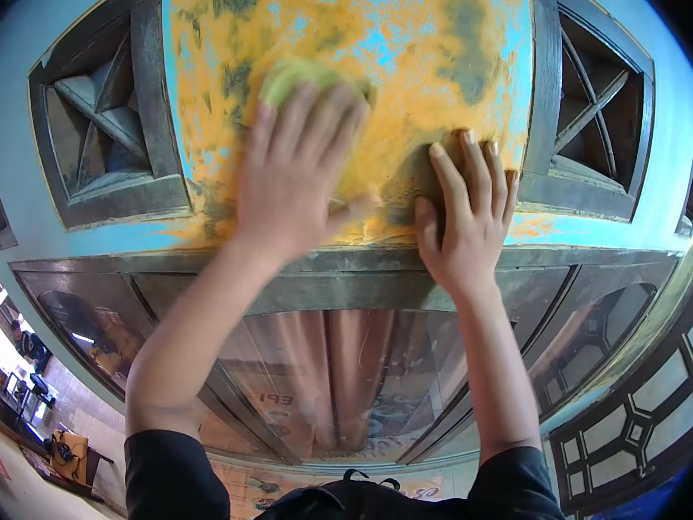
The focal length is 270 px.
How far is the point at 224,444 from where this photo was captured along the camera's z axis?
5.174 ft

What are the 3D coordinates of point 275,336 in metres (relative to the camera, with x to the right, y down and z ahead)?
(-0.190, 0.207, 0.685)

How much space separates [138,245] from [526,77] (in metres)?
0.501

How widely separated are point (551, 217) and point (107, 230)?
0.611 meters

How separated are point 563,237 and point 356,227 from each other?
0.296 metres

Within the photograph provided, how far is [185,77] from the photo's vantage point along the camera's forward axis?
6.67 inches

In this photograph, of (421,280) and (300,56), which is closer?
(300,56)

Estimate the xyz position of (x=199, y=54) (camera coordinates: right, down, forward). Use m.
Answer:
(-0.128, -0.186, 0.157)

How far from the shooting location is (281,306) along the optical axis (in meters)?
0.365

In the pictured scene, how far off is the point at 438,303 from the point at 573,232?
234 millimetres

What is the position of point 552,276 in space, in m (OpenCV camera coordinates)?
(0.340, 0.026, 0.341)

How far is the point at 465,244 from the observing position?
0.236 m

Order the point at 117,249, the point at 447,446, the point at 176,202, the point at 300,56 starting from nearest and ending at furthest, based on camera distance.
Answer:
the point at 300,56 → the point at 176,202 → the point at 117,249 → the point at 447,446

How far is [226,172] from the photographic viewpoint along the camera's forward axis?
0.764 feet

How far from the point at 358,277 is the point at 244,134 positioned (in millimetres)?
212

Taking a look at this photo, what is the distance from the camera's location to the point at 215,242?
28.1 cm

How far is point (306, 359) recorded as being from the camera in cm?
78.7

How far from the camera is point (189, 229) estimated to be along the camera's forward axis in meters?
0.272

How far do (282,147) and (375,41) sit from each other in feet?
0.404

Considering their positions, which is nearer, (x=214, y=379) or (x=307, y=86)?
(x=307, y=86)

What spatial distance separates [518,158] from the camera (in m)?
0.222

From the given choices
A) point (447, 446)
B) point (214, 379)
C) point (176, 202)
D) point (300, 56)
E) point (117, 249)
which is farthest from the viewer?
point (447, 446)
